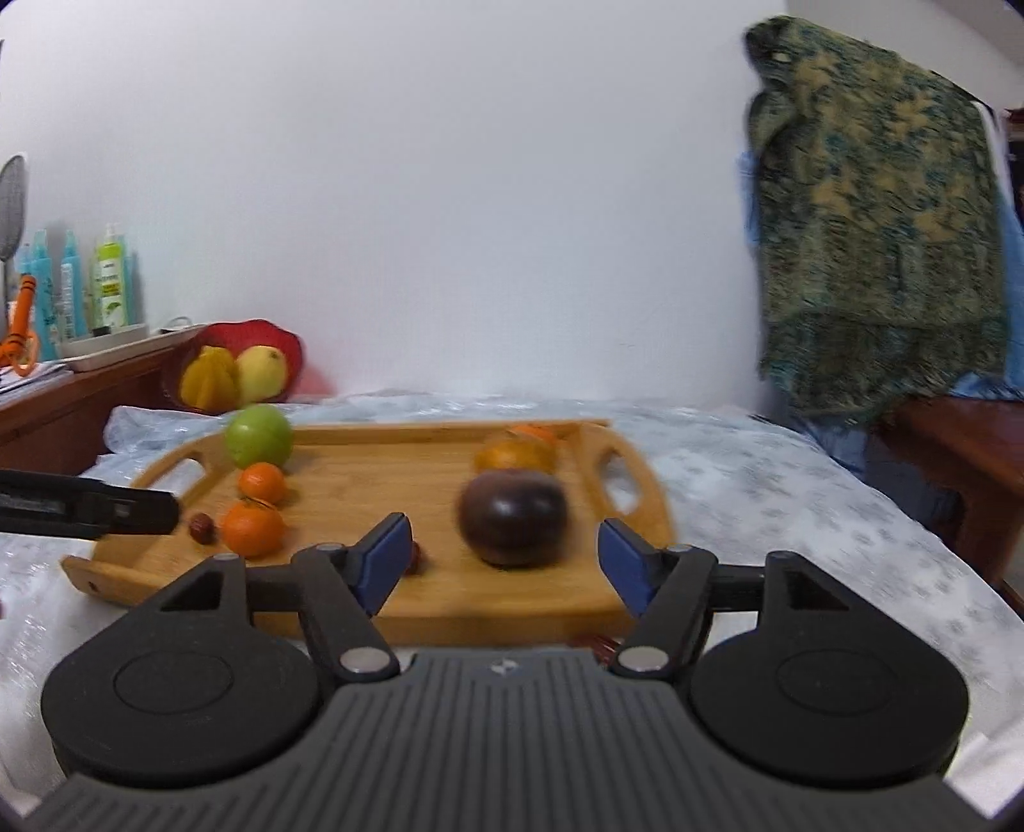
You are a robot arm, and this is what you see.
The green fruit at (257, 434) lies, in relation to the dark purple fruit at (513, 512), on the left side of it in the image.
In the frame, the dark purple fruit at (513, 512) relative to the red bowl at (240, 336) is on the right.
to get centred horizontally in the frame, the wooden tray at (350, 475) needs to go right.
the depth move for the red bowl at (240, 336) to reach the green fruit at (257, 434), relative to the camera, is closer
